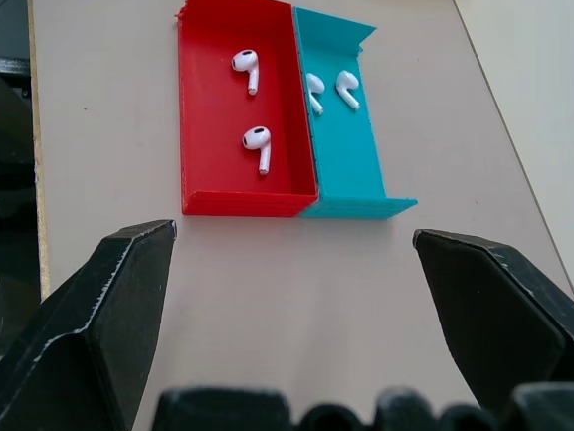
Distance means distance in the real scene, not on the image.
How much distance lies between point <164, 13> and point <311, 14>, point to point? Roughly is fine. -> 4 inches
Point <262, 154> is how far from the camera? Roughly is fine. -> 10 inches
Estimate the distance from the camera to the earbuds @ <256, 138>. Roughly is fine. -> 10 inches
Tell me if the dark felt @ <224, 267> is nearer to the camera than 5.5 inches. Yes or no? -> The camera can't see the dark felt from here.
